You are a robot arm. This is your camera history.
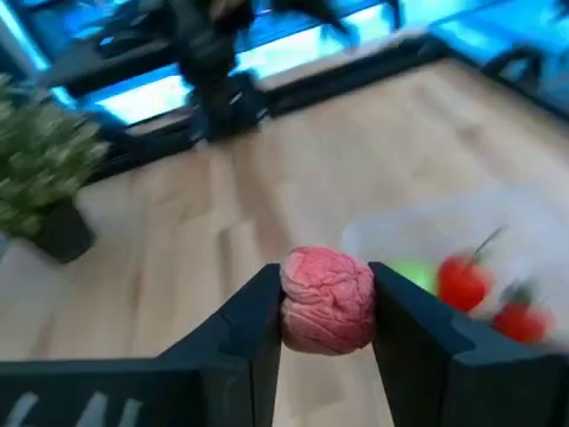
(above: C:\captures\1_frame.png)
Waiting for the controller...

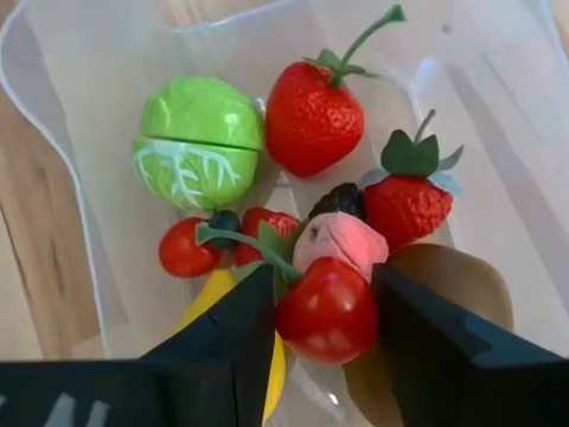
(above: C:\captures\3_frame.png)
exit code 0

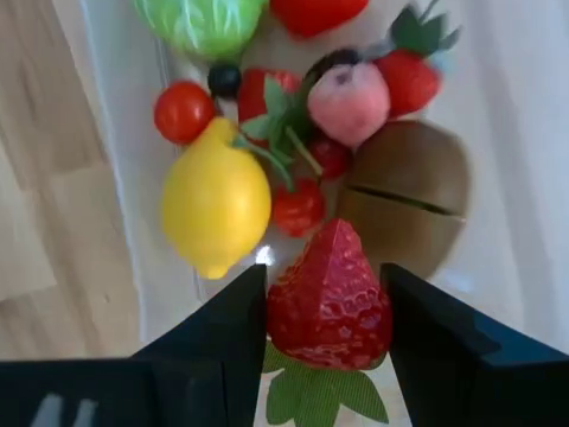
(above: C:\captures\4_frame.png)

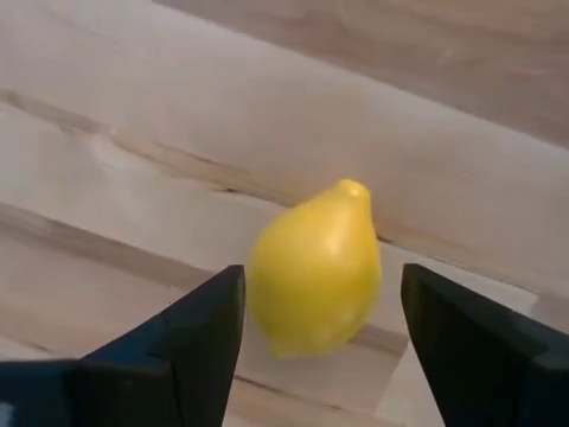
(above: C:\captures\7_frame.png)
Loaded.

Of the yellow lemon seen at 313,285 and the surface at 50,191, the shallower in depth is the yellow lemon seen at 313,285.
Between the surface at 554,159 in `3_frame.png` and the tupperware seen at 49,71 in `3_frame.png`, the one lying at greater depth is the tupperware seen at 49,71 in `3_frame.png`.
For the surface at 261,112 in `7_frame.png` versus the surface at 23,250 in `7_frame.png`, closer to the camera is the surface at 261,112 in `7_frame.png`.
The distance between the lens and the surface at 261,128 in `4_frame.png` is 0.15 m.
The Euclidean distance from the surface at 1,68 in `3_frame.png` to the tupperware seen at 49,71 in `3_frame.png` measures 0.03 m.
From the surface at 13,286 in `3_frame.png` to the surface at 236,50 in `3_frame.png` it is 0.16 m.
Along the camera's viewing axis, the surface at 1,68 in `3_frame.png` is 0.21 m out.
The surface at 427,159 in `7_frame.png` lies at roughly 0.14 m from the camera.
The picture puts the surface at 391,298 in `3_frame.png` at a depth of 0.09 m.
